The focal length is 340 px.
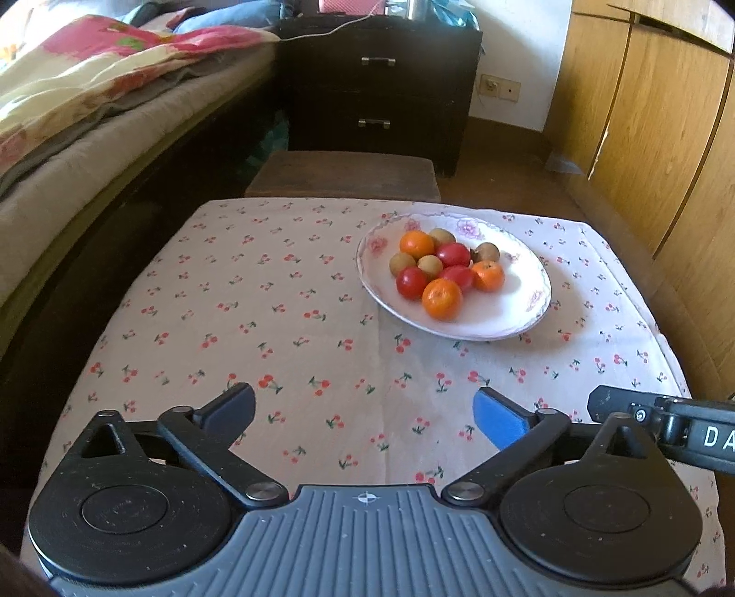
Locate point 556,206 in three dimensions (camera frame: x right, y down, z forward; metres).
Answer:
(0.638, -0.352, 0.993)

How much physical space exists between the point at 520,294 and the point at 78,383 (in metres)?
0.415

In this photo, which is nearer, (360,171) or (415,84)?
(360,171)

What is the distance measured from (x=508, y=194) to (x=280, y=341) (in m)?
0.987

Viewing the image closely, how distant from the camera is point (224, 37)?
1.550ft

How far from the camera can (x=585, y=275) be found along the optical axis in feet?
1.162

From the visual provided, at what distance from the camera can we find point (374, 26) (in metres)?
0.680

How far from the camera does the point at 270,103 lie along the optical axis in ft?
2.502

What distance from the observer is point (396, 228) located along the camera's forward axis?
353 mm

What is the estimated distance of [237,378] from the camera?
0.802ft

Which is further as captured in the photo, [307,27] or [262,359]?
[307,27]

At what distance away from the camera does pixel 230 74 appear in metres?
0.517

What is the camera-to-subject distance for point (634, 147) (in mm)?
665

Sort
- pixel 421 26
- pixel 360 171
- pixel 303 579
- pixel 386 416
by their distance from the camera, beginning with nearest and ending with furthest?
pixel 303 579 < pixel 386 416 < pixel 360 171 < pixel 421 26

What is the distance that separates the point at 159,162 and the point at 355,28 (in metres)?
0.682

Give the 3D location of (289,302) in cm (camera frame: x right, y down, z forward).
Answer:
(-7.0, -0.8, 30.5)

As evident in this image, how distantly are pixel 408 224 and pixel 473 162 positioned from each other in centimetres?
96.8

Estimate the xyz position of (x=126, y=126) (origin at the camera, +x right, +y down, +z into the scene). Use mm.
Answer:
(-278, -214, 283)

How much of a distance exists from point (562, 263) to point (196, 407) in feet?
1.350

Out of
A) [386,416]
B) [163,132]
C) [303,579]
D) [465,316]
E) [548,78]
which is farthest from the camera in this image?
[548,78]

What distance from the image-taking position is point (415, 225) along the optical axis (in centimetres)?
36.5

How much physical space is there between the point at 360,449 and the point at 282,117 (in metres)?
0.929
